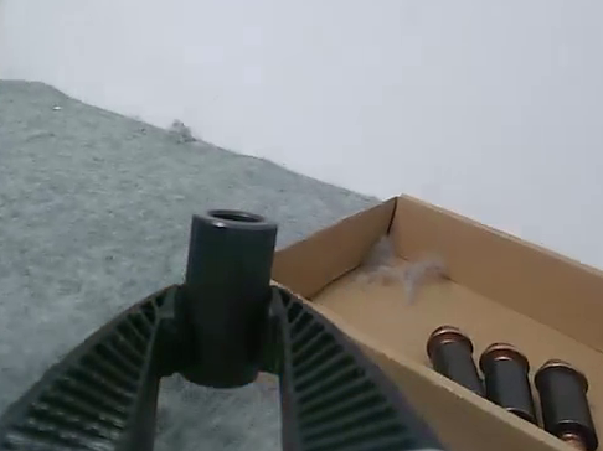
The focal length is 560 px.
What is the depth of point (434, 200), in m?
0.495
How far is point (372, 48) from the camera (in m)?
0.486
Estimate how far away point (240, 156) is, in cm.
56.7
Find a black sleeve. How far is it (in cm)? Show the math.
Pixel: (228, 289)
Edges: (184, 293), (268, 303)
Size in the image = sqrt((268 - 184)^2 + (303 - 293)^2) = 85 px
True size: about 1.8 cm
Depth = focal length * true size / size in the image = 560 * 1.8 / 85 = 11.9 cm
